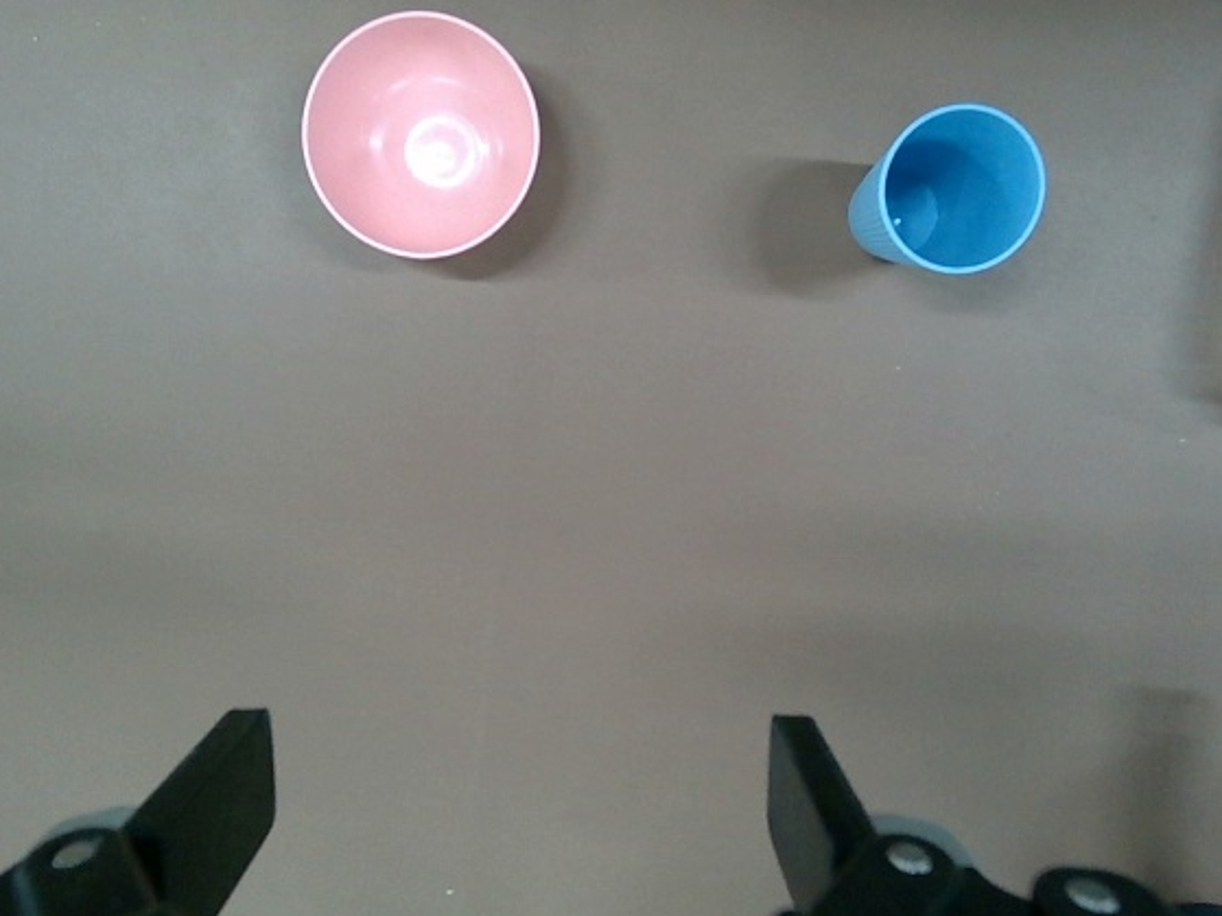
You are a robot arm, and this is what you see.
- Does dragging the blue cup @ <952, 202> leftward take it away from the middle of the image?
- No
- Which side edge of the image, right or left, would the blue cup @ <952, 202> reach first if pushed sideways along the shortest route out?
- Right
